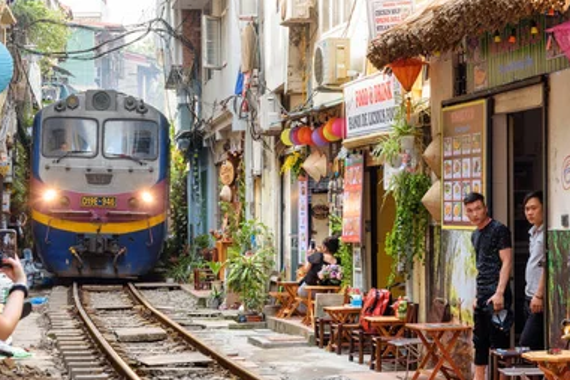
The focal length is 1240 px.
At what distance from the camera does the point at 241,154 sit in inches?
1162

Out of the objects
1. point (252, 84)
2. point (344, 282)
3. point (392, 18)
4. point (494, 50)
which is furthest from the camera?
point (252, 84)

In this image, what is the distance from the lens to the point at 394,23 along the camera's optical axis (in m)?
14.8

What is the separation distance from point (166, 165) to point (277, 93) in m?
4.34

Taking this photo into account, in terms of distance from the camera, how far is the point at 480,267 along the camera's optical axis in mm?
11528

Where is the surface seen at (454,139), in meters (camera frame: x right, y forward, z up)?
(1.76, 12.94, 0.52)

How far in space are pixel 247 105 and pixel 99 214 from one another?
12.7 feet

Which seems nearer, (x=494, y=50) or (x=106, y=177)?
(x=494, y=50)

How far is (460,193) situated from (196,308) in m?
11.3

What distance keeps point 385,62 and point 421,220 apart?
2.16 metres

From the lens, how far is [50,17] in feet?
142

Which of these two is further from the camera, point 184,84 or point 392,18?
point 184,84

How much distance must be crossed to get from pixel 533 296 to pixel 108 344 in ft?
22.4

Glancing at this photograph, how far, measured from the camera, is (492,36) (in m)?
11.8

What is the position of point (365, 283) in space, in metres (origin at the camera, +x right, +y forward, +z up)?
(1.11, 17.03, -1.29)

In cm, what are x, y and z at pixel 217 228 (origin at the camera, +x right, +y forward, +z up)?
(-187, 3446, -106)

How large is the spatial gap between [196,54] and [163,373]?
22.9 metres

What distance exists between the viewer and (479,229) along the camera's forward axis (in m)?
11.5

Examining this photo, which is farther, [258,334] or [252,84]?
[252,84]

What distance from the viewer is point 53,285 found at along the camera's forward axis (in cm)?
2988

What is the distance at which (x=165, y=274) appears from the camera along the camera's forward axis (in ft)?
109

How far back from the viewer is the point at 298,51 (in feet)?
71.0

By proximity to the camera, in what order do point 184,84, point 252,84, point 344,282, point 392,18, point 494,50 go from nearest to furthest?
point 494,50
point 392,18
point 344,282
point 252,84
point 184,84
